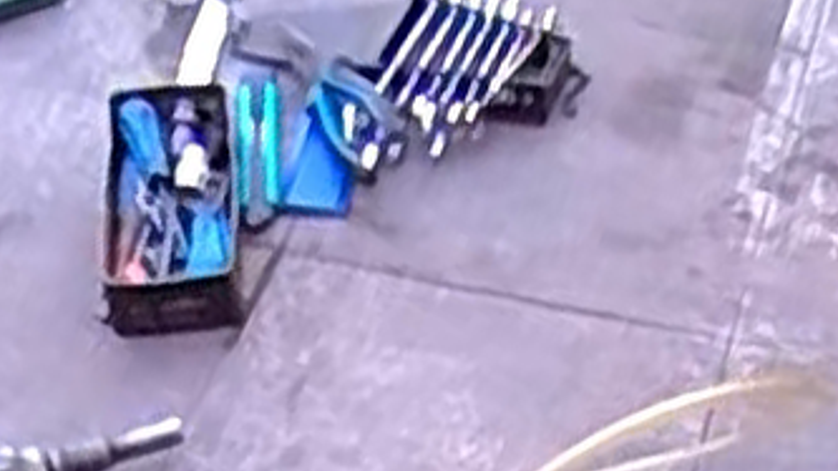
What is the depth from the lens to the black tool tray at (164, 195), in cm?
116.0
